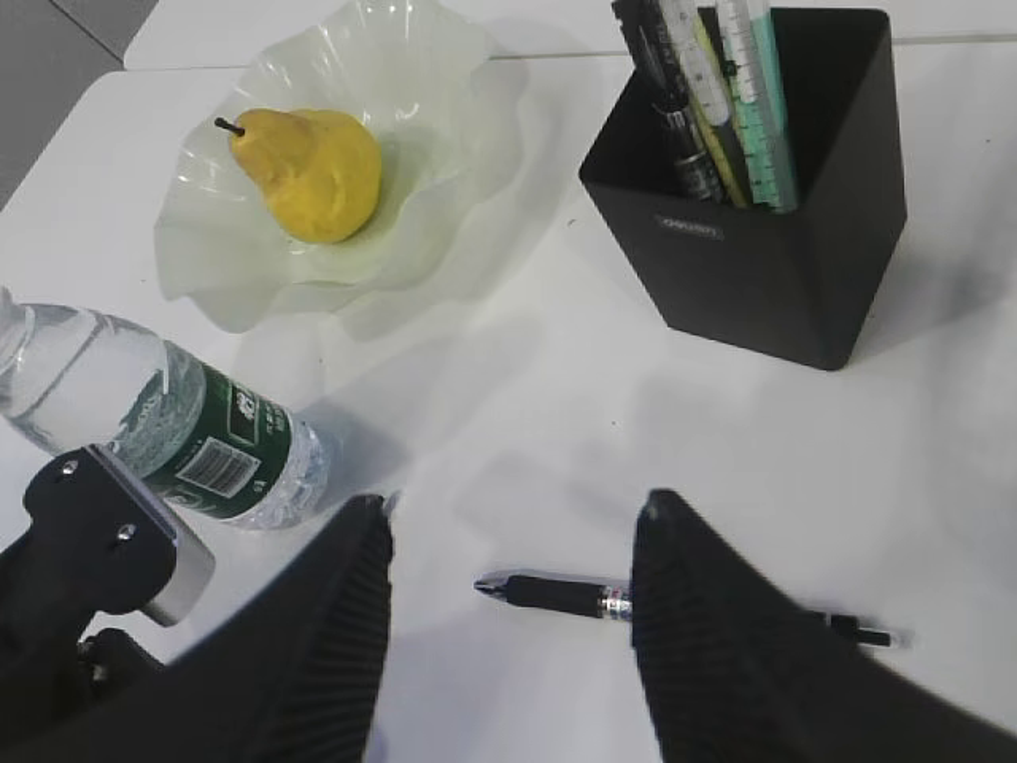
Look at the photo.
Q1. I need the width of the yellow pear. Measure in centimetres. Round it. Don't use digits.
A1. Seven centimetres.

